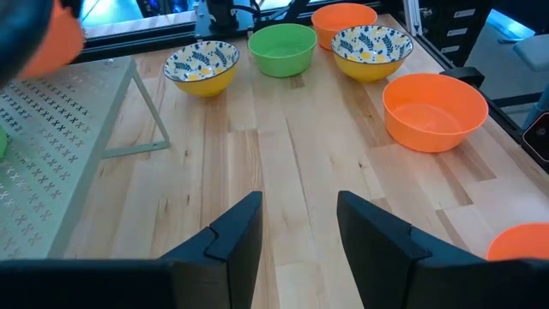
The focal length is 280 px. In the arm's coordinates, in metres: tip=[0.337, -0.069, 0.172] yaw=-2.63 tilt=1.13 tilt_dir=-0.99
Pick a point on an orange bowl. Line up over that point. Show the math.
Orange bowl: at (435, 106)
Where the gripper would land: below the picture
Gap right in the picture ~ 0.192 m
Gap up in the picture ~ 0.259 m
Picture right, in the arm's axes = (cos(yaw), sin(yaw)) = (cos(-2.63), sin(-2.63)) = (-0.872, -0.490)
Picture up, in the arm's axes = (-sin(yaw), cos(yaw)) = (0.490, -0.872)
Move = gap right * picture right + gap up * picture up = 0.192 * (-0.872, -0.490) + 0.259 * (0.490, -0.872) = (-0.041, -0.320) m
Goal = tip + move = (0.337, -0.069) + (-0.041, -0.320) = (0.296, -0.389) m
Length of the move = sqrt((-0.041)**2 + (-0.320)**2) = 0.323 m
Lined up before moving (within 0.02 m)? 0.323 >= 0.02, so no
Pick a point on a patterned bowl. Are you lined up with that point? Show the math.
Patterned bowl: at (372, 48)
Where the gripper would land: below the picture
Gap right in the picture ~ 0.134 m
Gap up in the picture ~ 0.394 m
Picture right, in the arm's axes = (cos(yaw), sin(yaw)) = (cos(-2.63), sin(-2.63)) = (-0.872, -0.490)
Picture up, in the arm's axes = (-sin(yaw), cos(yaw)) = (0.490, -0.872)
Move = gap right * picture right + gap up * picture up = 0.134 * (-0.872, -0.490) + 0.394 * (0.490, -0.872) = (0.076, -0.409) m
Goal = tip + move = (0.337, -0.069) + (0.076, -0.409) = (0.413, -0.478) m
Length of the move = sqrt(0.076**2 + (-0.409)**2) = 0.416 m
Lined up (within 0.02 m)? 0.416 >= 0.02, so no
